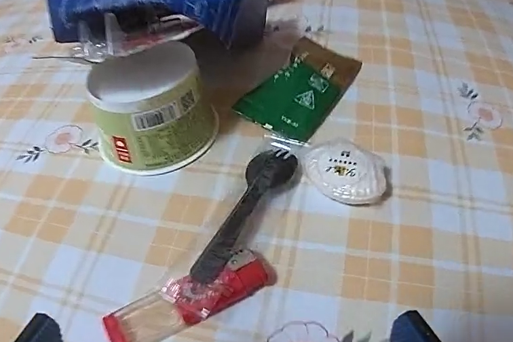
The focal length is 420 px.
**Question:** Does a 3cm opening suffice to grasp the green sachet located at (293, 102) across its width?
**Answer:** no

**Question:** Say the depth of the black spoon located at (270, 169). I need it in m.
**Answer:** 0.246m

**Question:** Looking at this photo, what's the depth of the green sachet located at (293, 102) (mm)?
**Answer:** 277mm

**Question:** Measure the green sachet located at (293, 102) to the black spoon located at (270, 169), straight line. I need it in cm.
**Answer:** 6.1cm

